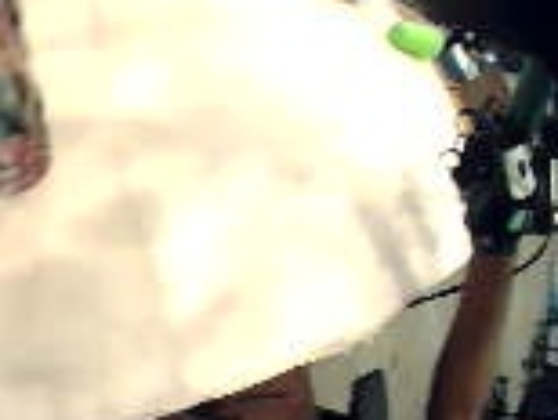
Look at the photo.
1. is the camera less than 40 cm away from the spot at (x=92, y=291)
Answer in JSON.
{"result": true}
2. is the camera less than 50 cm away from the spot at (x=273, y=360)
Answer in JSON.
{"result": true}
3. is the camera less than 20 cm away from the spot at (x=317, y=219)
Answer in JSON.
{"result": false}
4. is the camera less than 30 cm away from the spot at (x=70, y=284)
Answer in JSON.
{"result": true}
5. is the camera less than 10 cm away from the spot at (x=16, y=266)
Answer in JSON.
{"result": false}
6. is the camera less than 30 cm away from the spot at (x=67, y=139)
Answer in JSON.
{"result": true}
